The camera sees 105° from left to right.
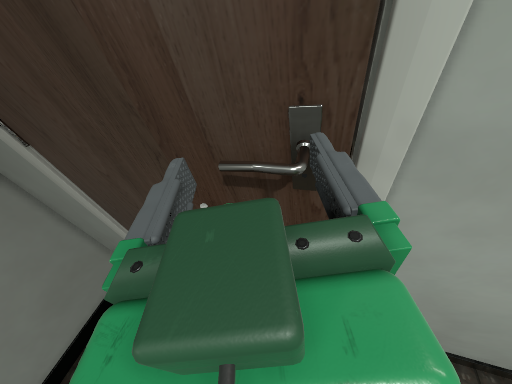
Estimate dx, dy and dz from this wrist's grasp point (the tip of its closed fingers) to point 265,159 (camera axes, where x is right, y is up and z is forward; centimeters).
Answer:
(2.2, 3.0, 17.5)

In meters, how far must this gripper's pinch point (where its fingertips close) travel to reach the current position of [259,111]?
0.145

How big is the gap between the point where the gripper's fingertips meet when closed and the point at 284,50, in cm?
14.4

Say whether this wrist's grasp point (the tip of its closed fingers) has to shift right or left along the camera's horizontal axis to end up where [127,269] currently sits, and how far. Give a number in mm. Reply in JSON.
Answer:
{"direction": "left", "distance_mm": 42}

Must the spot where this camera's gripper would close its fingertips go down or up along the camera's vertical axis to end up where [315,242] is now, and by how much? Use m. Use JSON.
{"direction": "down", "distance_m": 0.042}

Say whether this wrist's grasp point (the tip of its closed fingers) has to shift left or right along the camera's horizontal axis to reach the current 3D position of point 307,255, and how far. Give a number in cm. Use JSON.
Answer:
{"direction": "right", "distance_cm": 2.3}

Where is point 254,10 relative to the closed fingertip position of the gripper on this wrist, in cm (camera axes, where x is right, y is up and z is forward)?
(0.4, 15.5, 4.0)

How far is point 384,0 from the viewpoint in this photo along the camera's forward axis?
0.169 m

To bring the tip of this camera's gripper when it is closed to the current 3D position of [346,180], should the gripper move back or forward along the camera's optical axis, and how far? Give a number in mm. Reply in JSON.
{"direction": "back", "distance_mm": 56}

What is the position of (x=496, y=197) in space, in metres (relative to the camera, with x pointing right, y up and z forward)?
(0.318, -0.007, 0.262)

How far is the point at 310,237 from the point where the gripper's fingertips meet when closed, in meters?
0.099

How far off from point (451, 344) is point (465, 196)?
791mm

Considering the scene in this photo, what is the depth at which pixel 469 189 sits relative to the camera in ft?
0.868

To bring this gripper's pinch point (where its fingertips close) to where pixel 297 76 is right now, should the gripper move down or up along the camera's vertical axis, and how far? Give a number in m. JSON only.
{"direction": "up", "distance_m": 0.108}

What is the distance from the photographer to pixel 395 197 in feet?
1.013

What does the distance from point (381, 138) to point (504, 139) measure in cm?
12.0

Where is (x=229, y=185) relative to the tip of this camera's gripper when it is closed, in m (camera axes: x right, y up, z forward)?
(-0.049, -0.011, 0.253)

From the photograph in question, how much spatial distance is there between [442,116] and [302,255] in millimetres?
259

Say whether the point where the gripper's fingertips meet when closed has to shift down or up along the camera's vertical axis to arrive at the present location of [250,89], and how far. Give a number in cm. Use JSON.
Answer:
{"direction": "up", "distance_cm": 10.7}

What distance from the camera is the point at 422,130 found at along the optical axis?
22.9 cm
